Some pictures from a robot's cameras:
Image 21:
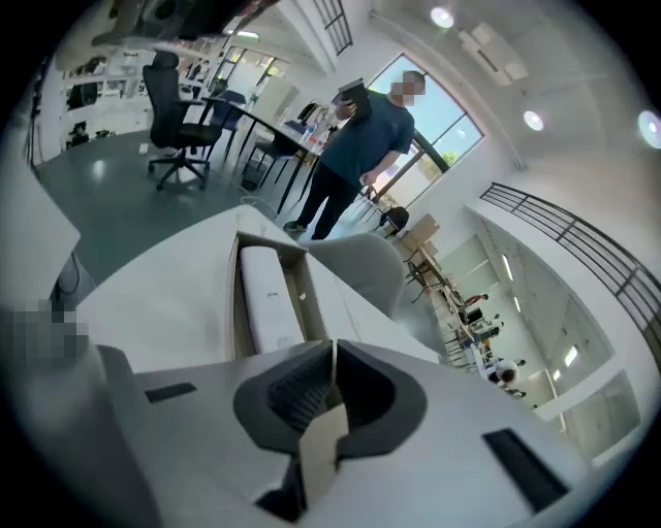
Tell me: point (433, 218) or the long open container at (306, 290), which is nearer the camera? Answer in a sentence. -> Between point (433, 218) and the long open container at (306, 290), the one more in the foreground is the long open container at (306, 290).
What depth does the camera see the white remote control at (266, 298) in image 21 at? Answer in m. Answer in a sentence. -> The scene depth at the white remote control at (266, 298) in image 21 is 0.14 metres.
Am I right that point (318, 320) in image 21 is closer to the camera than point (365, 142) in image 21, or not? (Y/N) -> Y
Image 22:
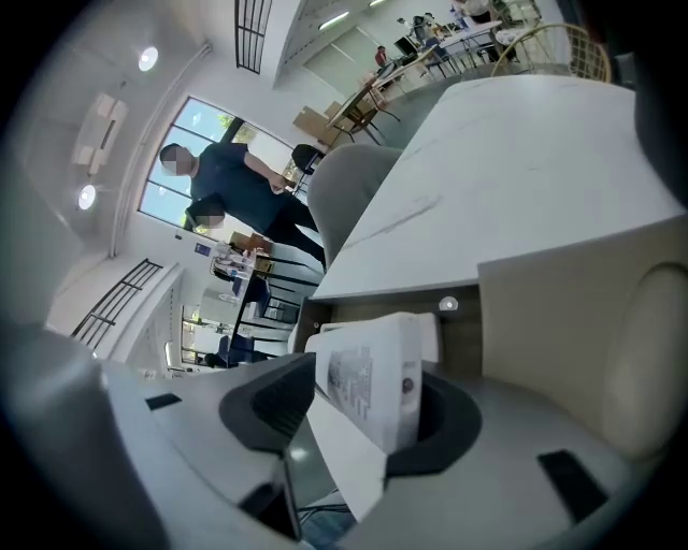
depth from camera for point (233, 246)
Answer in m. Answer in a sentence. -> The image puts point (233, 246) at a depth of 3.85 metres.
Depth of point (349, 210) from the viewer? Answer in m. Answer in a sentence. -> In this image, the depth of point (349, 210) is roughly 0.47 metres.
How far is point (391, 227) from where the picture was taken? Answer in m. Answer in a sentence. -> Point (391, 227) appears at a camera distance of 0.20 metres.
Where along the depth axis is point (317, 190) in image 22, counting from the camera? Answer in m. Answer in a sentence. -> Seen from the camera, point (317, 190) in image 22 lies at a depth of 0.45 metres.
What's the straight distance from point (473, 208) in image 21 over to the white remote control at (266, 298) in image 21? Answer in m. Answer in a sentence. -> The white remote control at (266, 298) in image 21 lies at a distance from point (473, 208) in image 21 of about 5.43 metres.
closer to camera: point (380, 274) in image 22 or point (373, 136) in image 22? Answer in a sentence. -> Point (380, 274) in image 22 and point (373, 136) in image 22 differ in depth, and the closer of them is point (380, 274) in image 22.
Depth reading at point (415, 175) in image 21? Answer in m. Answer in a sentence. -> Looking through the camera, point (415, 175) in image 21 is about 3.81 metres away.
